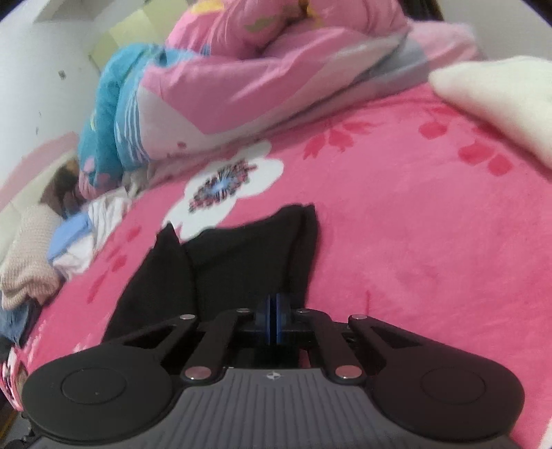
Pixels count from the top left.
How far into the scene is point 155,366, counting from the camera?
57 millimeters
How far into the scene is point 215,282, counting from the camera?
200 millimeters
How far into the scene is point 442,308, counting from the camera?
121 millimeters
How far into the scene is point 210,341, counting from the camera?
72 millimeters
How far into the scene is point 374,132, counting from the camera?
309 millimeters
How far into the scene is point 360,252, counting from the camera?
182 millimeters
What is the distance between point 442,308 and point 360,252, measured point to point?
75 millimeters
